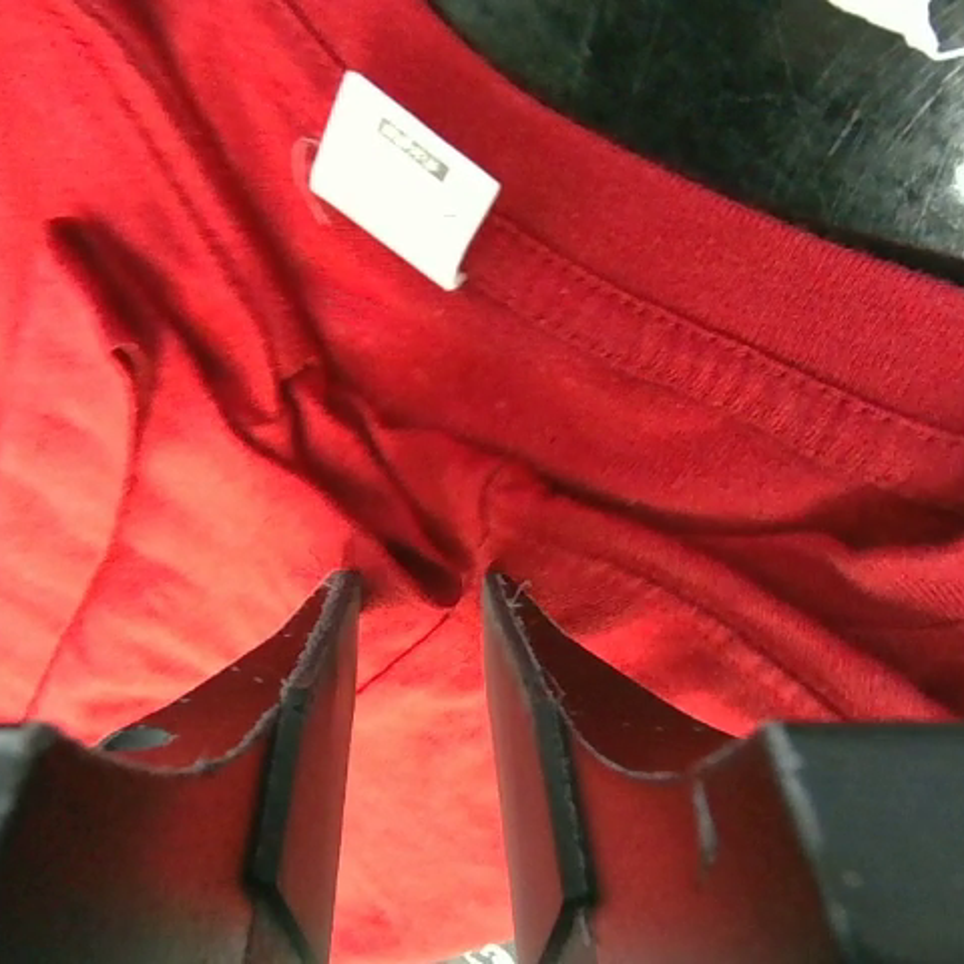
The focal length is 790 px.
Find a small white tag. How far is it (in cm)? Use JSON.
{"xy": [386, 171], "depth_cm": 10.6}
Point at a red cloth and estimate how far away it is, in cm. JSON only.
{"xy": [131, 396], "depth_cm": 13.7}
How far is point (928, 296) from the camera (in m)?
0.092
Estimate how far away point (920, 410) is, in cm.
9.8
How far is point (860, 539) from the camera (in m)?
0.108
